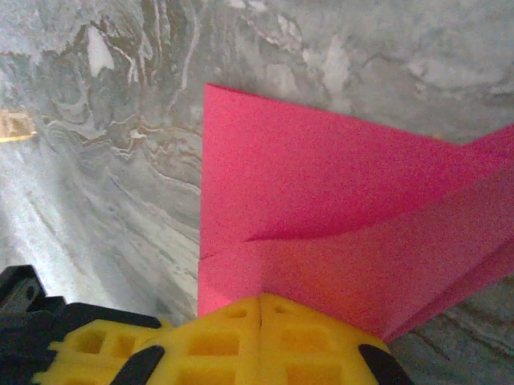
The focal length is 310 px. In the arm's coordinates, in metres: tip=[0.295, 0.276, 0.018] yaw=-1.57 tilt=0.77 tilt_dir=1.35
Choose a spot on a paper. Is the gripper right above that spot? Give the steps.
Paper: at (359, 220)
Where the gripper would land: (261, 311)
Offset right in the image ≈ 0.028 m
Offset up in the image ≈ 0.036 m
Image right, in the arm's axes = (cos(yaw), sin(yaw)) = (cos(-1.57), sin(-1.57)) = (0.001, -1.000)
Image up, in the arm's axes = (-sin(yaw), cos(yaw)) = (1.000, 0.001)
Move = offset right × image right + offset up × image up = 0.028 × (0.001, -1.000) + 0.036 × (1.000, 0.001) = (0.036, -0.028) m
Goal = tip + move = (0.295, 0.276) + (0.036, -0.028) = (0.331, 0.248) m
Distance to move = √(0.036² + (-0.028)²) = 0.046 m
Lined up (within 0.02 m)? 0.046 ≥ 0.02, so no
